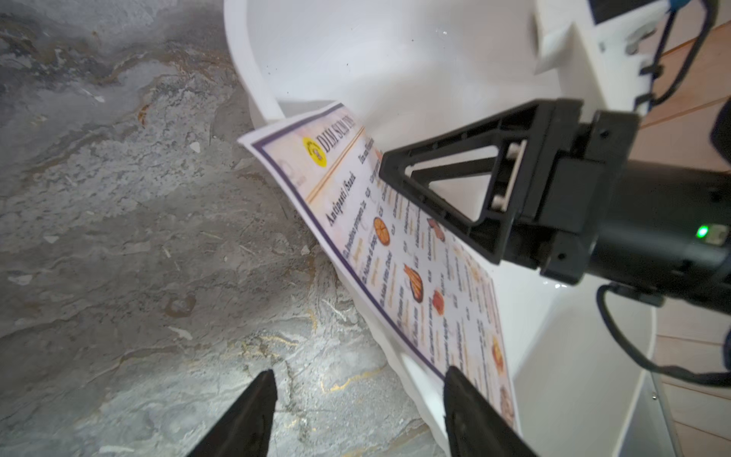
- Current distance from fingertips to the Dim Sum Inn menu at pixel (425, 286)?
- about 6.0 cm
